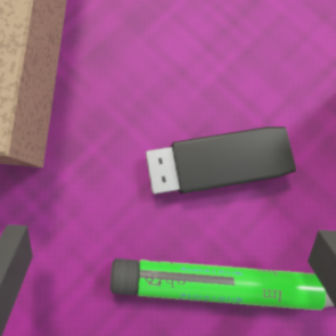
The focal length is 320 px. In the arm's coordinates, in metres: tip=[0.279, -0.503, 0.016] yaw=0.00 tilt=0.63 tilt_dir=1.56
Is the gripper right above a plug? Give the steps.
Plug: at (221, 161)
Going straight down, the gripper lands at: (164, 236)
Offset right in the picture ≈ 0.018 m
Offset up in the picture ≈ 0.025 m
Picture right, in the arm's axes = (cos(yaw), sin(yaw)) = (cos(0.00), sin(0.00)) = (1.000, 0.000)
Picture up, in the arm's axes = (-sin(yaw), cos(yaw)) = (0.000, 1.000)
Move = offset right * picture right + offset up * picture up = 0.018 * (1.000, 0.000) + 0.025 * (0.000, 1.000) = (0.018, 0.025) m
Target = tip + move = (0.279, -0.503) + (0.018, 0.025) = (0.297, -0.478) m
Length of the move = sqrt(0.018^2 + 0.025^2) = 0.031 m
Lined up (within 0.02 m)? 0.031 >= 0.02, so no
